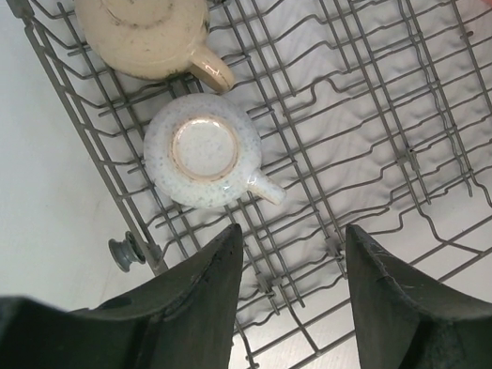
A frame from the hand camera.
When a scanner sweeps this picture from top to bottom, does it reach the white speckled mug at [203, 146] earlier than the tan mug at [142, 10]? no
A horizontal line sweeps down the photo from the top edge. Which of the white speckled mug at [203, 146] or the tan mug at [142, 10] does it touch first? the tan mug
